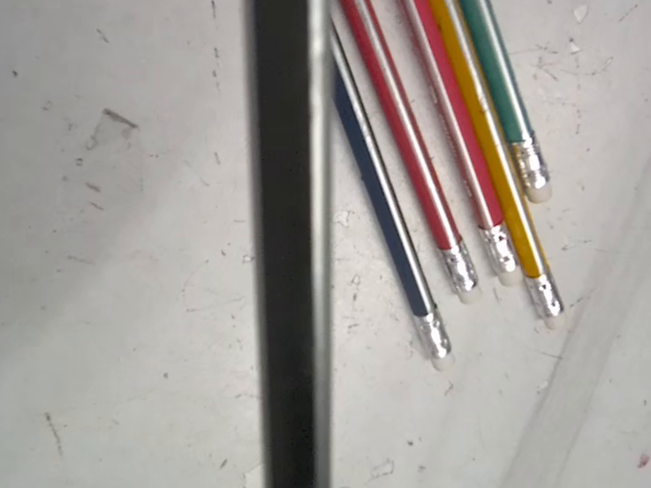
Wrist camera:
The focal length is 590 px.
shallower of the spot at pixel 426,487 and the spot at pixel 488,188 ... The spot at pixel 488,188
camera-to-spot at pixel 205,320 distance ... 17 centimeters
the spot at pixel 344,56 vs the spot at pixel 565,131 nearer ... The spot at pixel 344,56
the spot at pixel 535,142 camera distance ... 16 centimeters
the spot at pixel 147,281 depth value ... 16 centimeters
